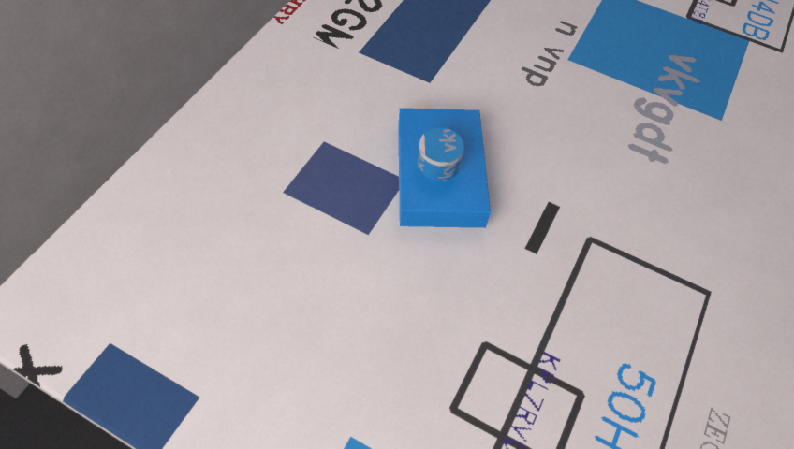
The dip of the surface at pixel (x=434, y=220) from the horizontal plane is 90°.
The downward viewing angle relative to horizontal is 58°.
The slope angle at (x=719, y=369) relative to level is 0°.
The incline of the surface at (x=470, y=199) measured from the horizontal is 0°.
